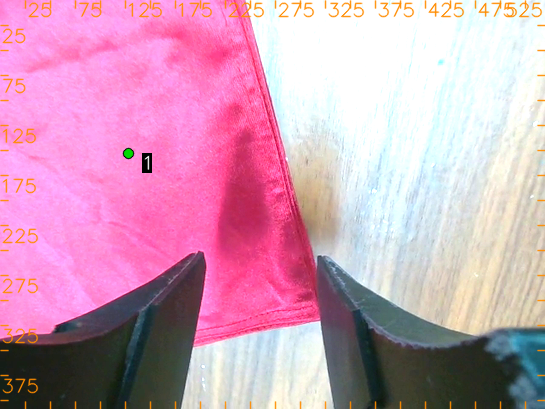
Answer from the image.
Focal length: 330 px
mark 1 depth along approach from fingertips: 2.3 in
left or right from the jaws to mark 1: Left
